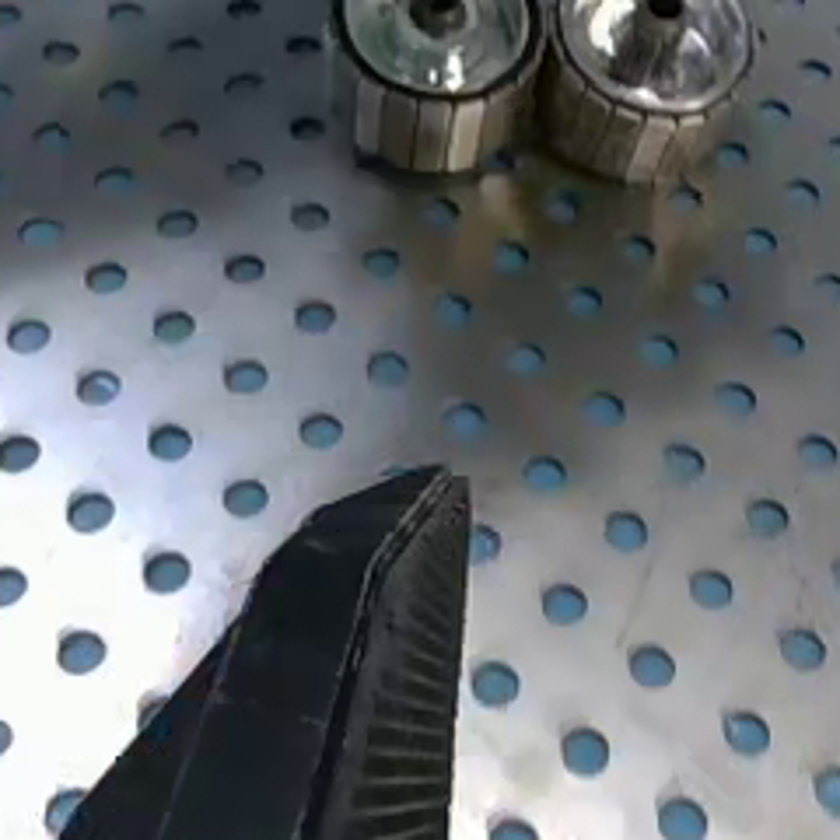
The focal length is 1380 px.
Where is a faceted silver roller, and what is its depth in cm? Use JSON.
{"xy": [656, 40], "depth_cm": 22.8}
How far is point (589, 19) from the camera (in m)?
0.23
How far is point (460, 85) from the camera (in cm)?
22.4
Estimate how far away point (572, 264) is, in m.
0.23
